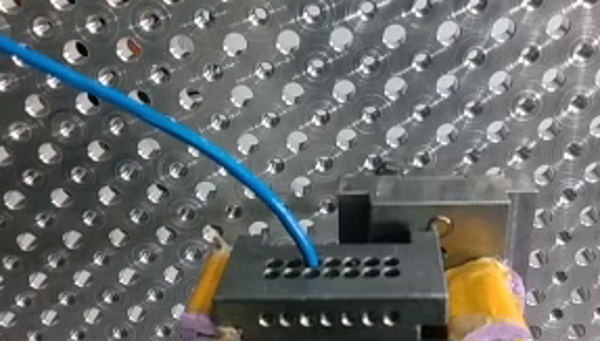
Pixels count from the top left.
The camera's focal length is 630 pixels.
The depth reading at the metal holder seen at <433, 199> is 4.6 inches.
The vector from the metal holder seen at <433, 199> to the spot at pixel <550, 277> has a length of 7.4 inches.
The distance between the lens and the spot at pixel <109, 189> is 10.7 inches.
